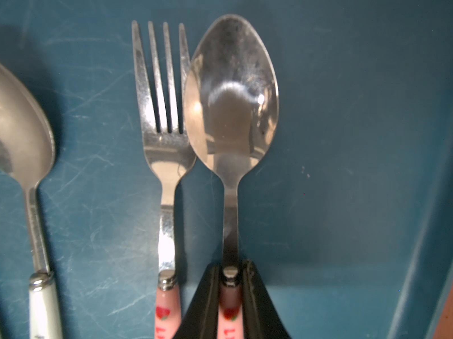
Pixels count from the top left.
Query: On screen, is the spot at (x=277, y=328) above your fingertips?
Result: no
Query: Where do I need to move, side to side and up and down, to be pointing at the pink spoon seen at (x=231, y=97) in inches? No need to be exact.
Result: left 0in, then up 3in
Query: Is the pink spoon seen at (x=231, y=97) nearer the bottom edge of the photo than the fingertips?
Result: no
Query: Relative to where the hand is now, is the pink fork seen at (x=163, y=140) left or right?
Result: left
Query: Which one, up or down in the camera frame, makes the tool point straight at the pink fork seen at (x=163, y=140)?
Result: up
